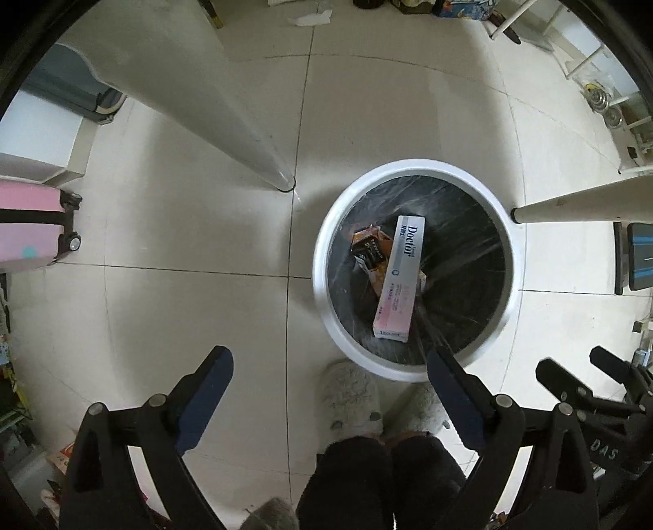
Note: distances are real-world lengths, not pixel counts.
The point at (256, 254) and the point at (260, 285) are 6.4 cm apart.
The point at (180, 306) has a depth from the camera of 50.7 cm.
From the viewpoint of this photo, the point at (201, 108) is 13.5 cm away.
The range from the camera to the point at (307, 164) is 47.5 cm.
